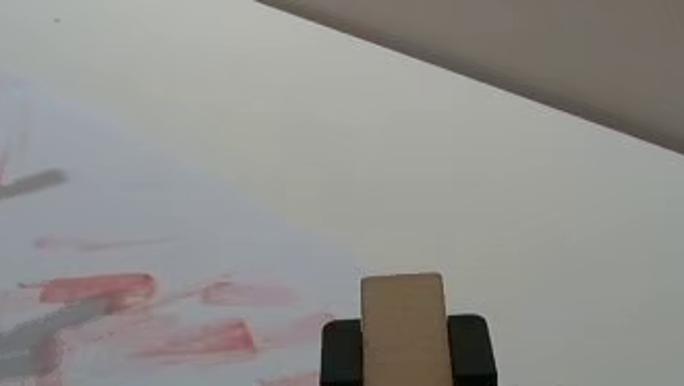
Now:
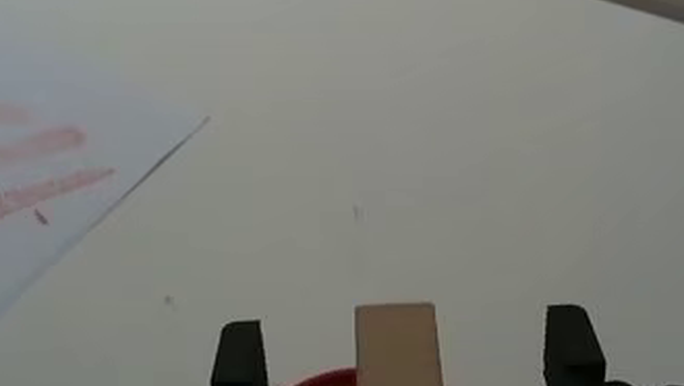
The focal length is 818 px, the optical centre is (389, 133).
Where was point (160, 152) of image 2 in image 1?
hidden
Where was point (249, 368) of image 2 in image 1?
on the gripper
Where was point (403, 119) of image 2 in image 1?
[636, 328]
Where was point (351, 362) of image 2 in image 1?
out of view
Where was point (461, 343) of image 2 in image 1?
out of view
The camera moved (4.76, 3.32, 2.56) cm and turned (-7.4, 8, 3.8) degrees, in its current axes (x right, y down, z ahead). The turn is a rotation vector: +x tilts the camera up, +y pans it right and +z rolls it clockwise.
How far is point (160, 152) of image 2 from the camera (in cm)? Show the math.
Match in image 1: hidden, so can't triangulate
Depth by eye ≈ 27.5 cm
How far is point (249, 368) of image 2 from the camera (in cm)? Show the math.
Match in image 1: it moves with the camera, so can't triangulate
Depth by eye ≈ 15.8 cm
